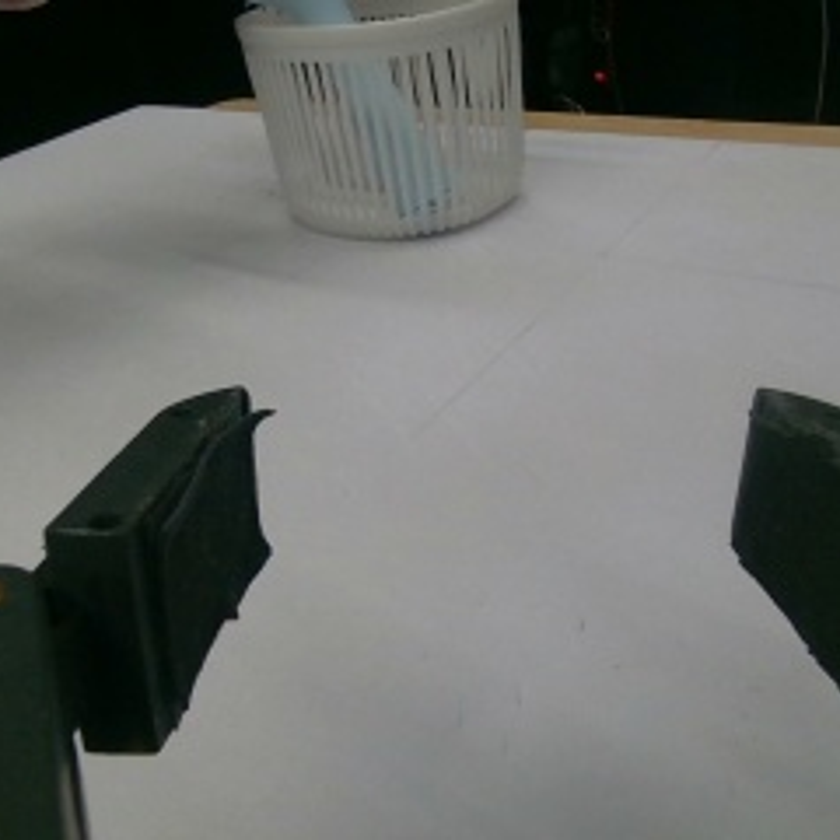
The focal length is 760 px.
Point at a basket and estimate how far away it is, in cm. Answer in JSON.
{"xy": [390, 92], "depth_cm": 30.5}
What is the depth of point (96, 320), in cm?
32.7
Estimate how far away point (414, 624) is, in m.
0.175
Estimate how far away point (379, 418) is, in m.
0.241
